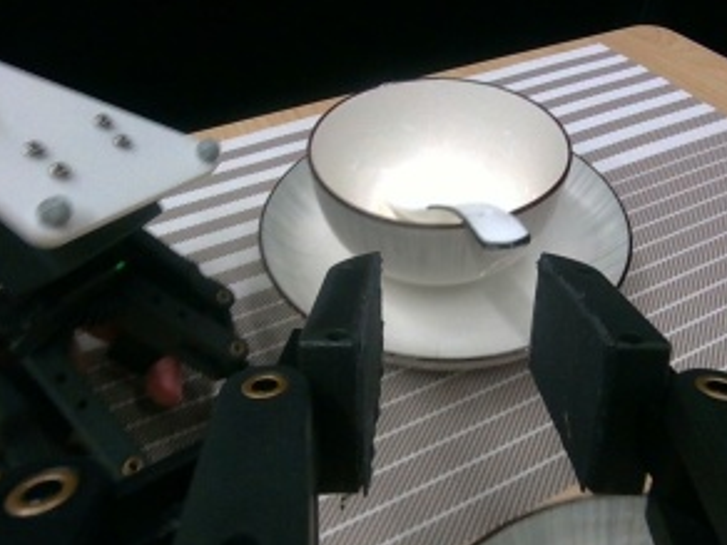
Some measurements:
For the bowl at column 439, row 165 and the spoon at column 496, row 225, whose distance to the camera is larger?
The bowl.
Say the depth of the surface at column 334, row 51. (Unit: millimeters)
1281 millimeters.
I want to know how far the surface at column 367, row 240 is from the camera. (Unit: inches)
8.5 inches.
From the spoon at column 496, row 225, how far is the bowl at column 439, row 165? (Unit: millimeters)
109 millimeters.
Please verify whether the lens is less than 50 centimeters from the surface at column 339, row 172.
Yes.
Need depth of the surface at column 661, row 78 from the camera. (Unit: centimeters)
40.8 centimeters.
